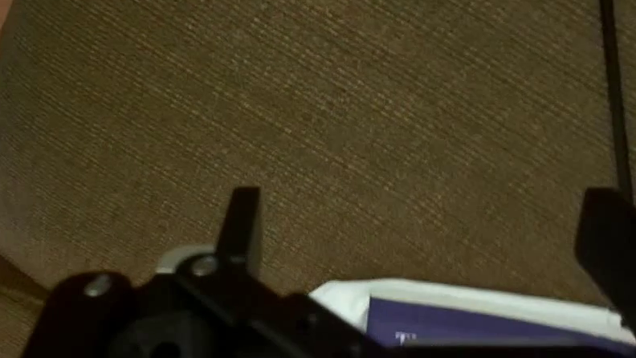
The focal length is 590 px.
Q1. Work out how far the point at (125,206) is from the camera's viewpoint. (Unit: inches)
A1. 16.4 inches.

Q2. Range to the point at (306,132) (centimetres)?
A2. 36.6 centimetres.

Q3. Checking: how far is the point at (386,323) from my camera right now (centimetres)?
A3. 38.7 centimetres.

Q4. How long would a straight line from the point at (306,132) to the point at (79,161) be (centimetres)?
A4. 16.7 centimetres.

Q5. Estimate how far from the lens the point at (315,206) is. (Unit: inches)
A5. 15.1 inches.

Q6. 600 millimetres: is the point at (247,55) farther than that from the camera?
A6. No.

